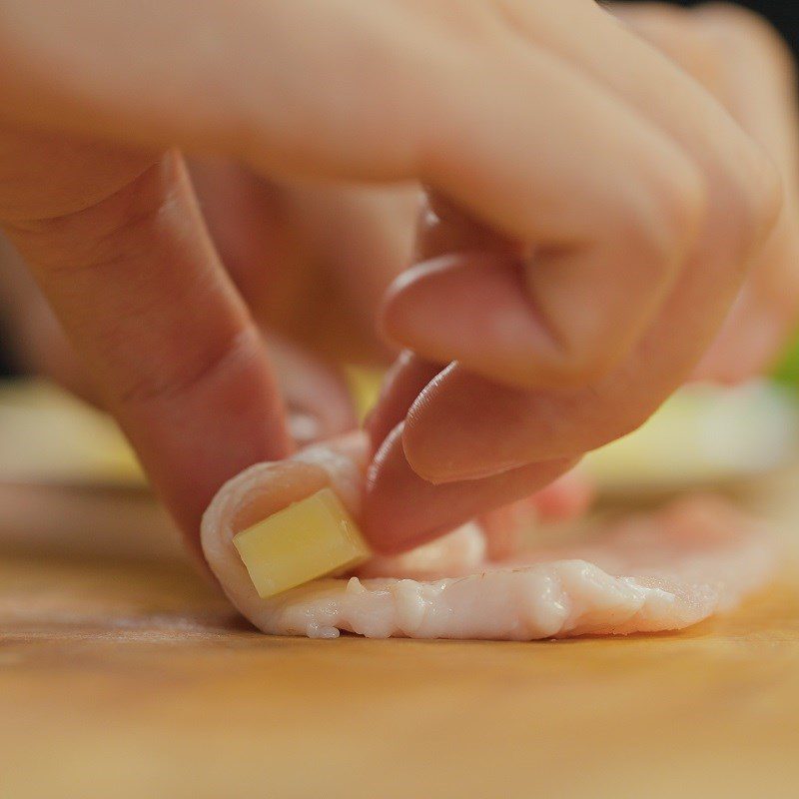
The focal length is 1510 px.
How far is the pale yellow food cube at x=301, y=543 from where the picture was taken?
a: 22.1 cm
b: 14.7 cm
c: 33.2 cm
a
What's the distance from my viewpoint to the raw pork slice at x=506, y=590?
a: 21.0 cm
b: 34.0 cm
a
